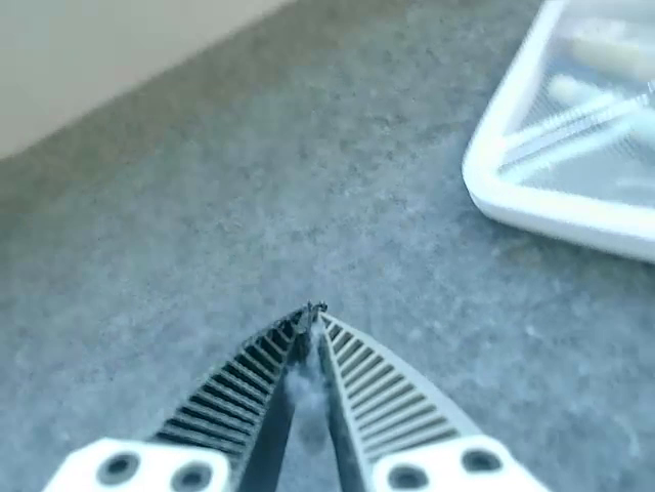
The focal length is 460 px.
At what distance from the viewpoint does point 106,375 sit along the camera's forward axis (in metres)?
0.24

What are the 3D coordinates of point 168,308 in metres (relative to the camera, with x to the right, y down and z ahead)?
(-0.084, 0.033, 0.243)

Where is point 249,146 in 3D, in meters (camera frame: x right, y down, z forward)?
(-0.048, -0.061, 0.286)

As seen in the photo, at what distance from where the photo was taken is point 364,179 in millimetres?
231

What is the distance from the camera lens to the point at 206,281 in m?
0.24

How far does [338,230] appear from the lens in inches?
8.76

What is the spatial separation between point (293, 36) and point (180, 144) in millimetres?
111

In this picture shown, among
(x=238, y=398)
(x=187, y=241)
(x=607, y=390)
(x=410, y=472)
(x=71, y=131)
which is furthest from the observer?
(x=71, y=131)

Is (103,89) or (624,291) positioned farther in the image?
(103,89)

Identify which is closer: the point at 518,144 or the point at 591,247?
the point at 591,247

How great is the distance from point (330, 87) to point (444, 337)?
0.17 metres

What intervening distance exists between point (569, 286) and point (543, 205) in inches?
1.25

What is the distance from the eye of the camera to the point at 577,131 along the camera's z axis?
196mm

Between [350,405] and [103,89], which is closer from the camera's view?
[350,405]

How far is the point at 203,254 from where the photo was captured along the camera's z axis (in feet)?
0.83

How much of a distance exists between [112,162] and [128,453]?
315mm

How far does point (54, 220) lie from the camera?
0.34m

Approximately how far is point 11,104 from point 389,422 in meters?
0.51

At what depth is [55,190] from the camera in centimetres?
36.6

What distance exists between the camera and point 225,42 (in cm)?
37.4

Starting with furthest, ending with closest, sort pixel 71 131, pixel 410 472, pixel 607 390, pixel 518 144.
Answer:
pixel 71 131
pixel 518 144
pixel 607 390
pixel 410 472

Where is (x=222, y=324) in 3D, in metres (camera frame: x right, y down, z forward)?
(-0.050, 0.038, 0.222)

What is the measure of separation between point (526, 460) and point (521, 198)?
0.309 feet
